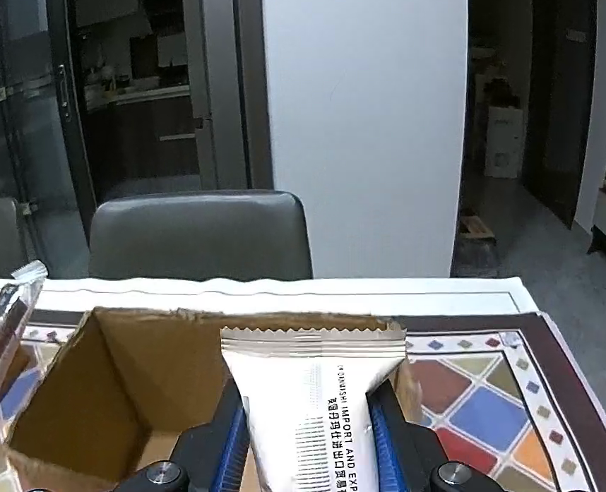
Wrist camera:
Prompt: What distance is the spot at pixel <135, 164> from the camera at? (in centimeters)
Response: 340.6 centimeters.

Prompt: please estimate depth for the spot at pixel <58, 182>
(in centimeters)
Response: 156.5 centimeters.

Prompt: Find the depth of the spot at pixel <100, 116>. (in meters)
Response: 3.199 meters.

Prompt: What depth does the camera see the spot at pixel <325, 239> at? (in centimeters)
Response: 145.0 centimeters.

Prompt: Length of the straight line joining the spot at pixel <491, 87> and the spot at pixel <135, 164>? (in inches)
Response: 118.8 inches.

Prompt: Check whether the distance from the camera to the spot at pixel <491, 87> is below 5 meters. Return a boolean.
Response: True

